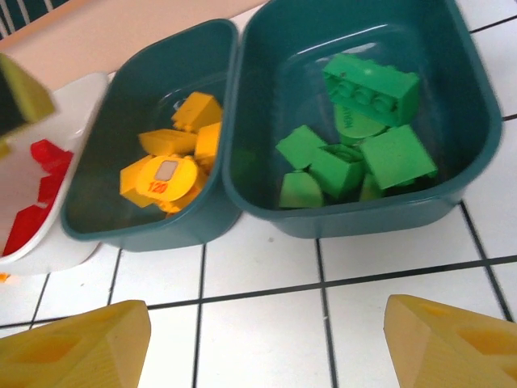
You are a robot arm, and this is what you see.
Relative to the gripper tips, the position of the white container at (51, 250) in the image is higher.
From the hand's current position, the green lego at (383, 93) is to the right.
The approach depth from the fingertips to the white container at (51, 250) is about 16.6 cm.
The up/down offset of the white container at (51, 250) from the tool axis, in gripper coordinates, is 9.9 cm down.
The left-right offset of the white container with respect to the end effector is 19.0 cm left.
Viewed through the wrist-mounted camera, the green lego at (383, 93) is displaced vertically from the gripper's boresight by 4.1 cm up.
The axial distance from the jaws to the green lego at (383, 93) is 14.3 cm.
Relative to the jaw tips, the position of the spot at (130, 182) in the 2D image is higher.
